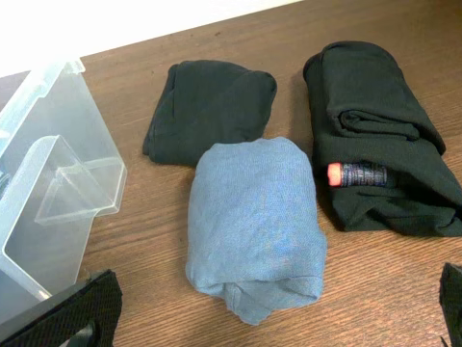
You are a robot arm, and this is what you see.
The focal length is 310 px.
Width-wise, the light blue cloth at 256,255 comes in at 0.09 m.
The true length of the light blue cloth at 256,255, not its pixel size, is 0.13 m.
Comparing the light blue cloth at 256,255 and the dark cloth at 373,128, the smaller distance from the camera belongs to the light blue cloth.
